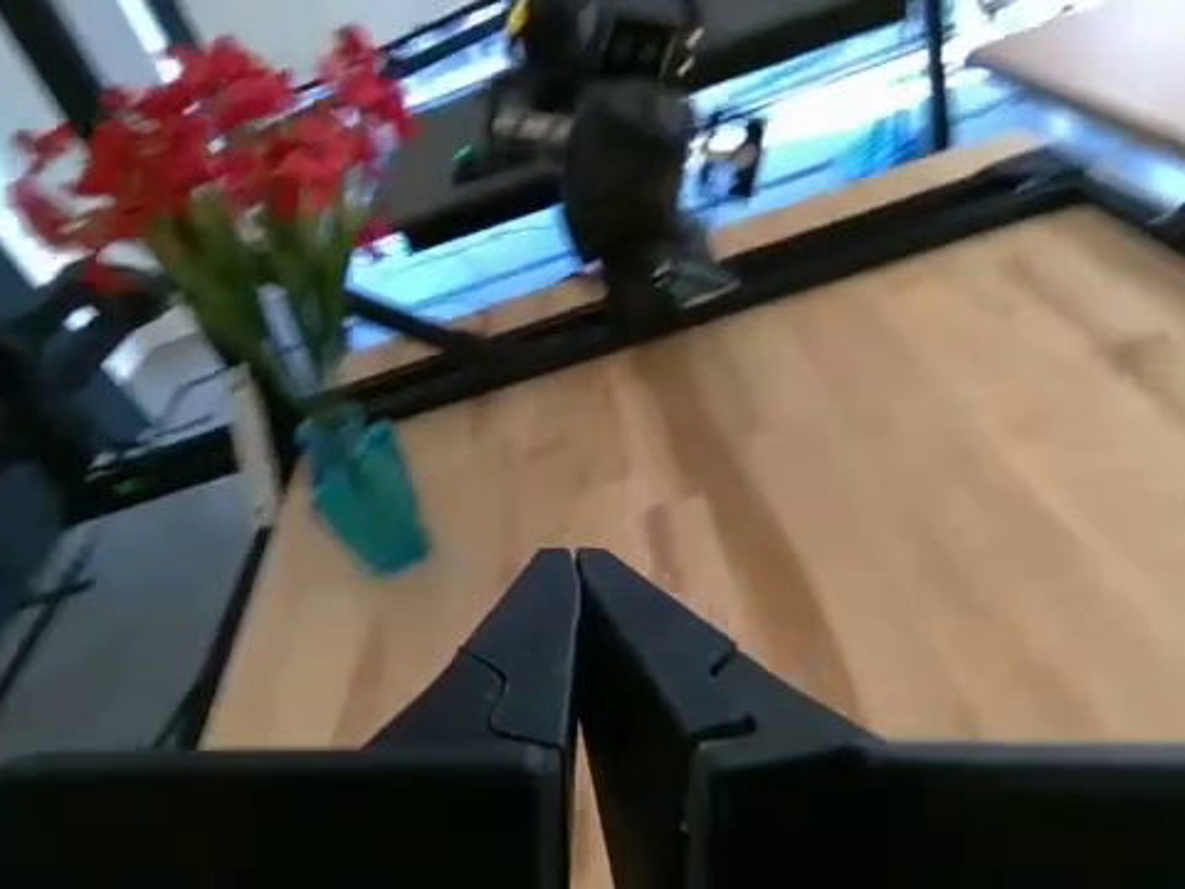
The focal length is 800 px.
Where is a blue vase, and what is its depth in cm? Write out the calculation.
Location: (361, 490)
Edges: (314, 508), (409, 480)
Apparent span = sqrt((409 - 314)**2 + (508 - 480)**2) = 99 px
Real span ~ 6.7 cm
Depth = focal length * real span / apparent span = 800 * 6.7 / 99 = 54.1 cm
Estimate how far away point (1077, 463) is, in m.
0.458
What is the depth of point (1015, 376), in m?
0.529
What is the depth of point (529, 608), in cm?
8.4
